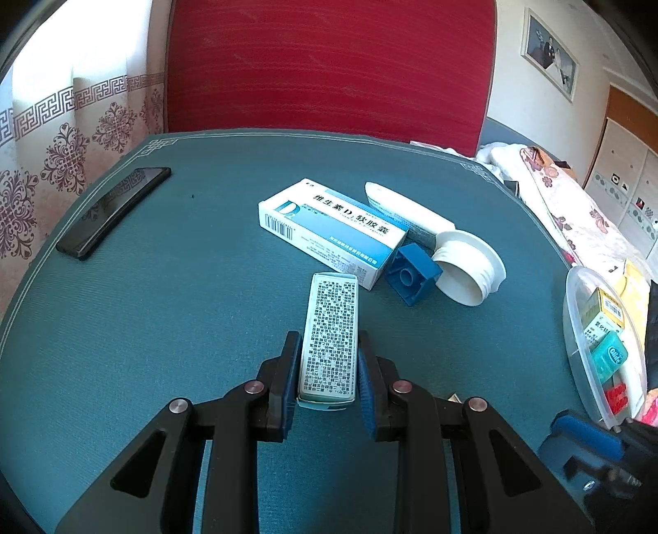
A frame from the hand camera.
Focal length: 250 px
Which is the more faraway one, the teal table seen at 164,308 or the black phone seen at 112,211?
Answer: the black phone
Is the blue brick seen at 411,275 less than 320 mm out from the lens? Yes or no?
Answer: yes
Could you estimate how far the white tube seen at 406,214 is from the camera?
Answer: 185 mm
Pixel 367,393 further away than pixel 498,247? Yes or no?
Answer: no
